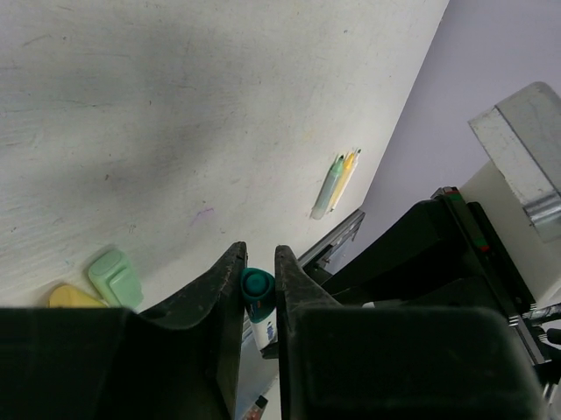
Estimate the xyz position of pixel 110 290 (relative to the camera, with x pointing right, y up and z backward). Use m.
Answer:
(-0.097, -0.046, -0.204)

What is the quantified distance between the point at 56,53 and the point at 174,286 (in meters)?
0.204

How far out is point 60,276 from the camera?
188 mm

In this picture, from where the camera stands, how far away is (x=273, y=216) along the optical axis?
0.404 m

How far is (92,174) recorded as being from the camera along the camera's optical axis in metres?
0.175

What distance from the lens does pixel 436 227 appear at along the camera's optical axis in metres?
0.147

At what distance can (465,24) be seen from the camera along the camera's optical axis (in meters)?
0.637

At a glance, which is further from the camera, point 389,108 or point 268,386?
point 268,386

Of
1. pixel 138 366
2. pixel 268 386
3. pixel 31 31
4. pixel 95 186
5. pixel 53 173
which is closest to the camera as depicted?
pixel 138 366

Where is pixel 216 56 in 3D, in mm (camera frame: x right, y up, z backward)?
(-35, 95, -206)

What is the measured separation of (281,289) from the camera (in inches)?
3.70

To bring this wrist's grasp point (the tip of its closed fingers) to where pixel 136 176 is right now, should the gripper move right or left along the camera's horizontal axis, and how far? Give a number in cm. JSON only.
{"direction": "left", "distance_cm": 7.5}

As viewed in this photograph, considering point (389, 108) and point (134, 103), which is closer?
point (134, 103)

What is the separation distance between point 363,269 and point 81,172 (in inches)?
5.84

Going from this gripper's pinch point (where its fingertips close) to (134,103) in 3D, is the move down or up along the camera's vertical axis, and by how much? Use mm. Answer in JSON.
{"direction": "up", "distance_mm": 73}

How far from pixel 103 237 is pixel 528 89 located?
0.209m

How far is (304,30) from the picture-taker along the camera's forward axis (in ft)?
0.890

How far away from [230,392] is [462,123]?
2.475ft

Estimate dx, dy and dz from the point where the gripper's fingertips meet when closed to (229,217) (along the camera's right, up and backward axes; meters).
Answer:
(-0.035, 0.013, -0.166)

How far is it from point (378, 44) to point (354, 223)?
1.589ft

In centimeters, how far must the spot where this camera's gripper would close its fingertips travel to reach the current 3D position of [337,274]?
5.4

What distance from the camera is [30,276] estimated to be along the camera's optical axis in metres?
0.173

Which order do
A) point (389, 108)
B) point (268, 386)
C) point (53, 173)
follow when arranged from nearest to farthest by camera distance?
point (53, 173), point (389, 108), point (268, 386)

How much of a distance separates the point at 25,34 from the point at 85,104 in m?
0.035

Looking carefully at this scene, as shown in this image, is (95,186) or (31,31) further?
(95,186)

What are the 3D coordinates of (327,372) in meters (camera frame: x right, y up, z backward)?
(0.005, -0.014, -0.031)

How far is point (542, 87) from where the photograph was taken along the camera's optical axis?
103mm
